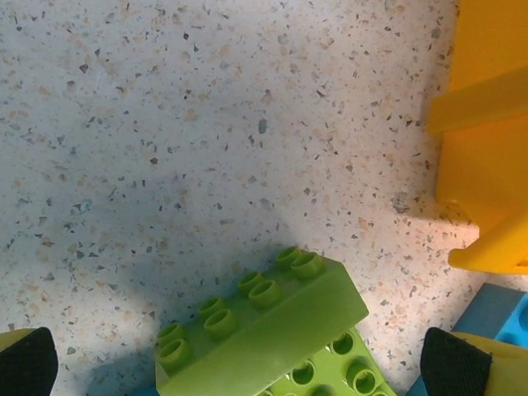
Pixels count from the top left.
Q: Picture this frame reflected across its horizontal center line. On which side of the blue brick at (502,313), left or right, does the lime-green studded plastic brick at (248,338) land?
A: left
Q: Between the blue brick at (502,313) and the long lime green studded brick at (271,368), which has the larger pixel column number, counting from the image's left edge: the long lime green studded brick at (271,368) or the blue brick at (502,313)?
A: the blue brick
